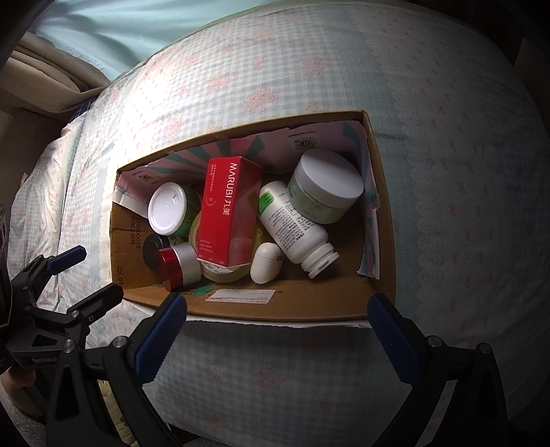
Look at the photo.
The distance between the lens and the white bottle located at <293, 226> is 20.6 cm.
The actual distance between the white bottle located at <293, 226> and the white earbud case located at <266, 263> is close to 4.5 cm.
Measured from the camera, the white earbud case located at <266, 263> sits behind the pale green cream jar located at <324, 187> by 2.9 cm.
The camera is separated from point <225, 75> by 32.3 cm.
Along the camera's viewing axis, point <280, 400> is 22.3 cm out.
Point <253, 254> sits 22.1 cm from the camera.
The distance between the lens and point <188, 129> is 32.6 cm.
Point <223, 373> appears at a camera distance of 25.2 cm.
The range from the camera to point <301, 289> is 20.1 cm.
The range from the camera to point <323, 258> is 19.9 cm.
